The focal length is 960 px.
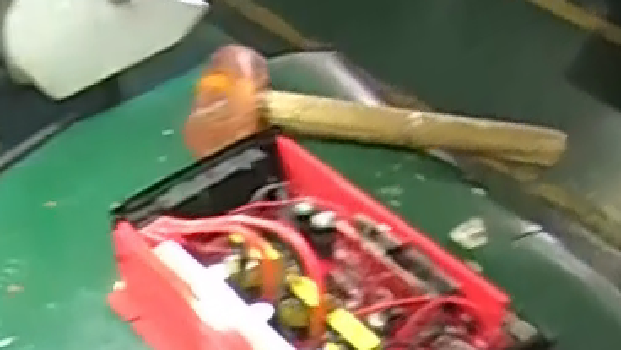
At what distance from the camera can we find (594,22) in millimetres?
2152

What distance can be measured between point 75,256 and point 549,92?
1661 mm

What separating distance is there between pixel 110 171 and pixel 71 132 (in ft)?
0.185

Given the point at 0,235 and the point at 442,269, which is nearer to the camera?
the point at 442,269

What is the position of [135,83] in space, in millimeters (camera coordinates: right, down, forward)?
(-149, -77, 824)

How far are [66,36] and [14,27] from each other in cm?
4.4

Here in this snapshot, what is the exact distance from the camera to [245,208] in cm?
61.4

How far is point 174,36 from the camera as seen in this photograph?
0.776m

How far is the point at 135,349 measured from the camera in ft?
1.951

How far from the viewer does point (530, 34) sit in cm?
214.1

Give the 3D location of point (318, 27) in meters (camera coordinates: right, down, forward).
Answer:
(0.017, -0.326, 2.155)

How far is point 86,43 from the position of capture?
0.717 meters

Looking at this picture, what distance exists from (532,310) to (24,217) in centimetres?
36.2

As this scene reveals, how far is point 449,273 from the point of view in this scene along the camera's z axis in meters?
0.578

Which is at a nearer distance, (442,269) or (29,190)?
(442,269)

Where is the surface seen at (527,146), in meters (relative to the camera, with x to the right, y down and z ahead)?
(0.161, -0.021, 0.714)

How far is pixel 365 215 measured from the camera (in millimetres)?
630

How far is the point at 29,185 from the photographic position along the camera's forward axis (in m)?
0.715

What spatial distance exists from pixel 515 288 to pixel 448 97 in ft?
4.537

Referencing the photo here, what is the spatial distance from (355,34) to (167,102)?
1.363 metres
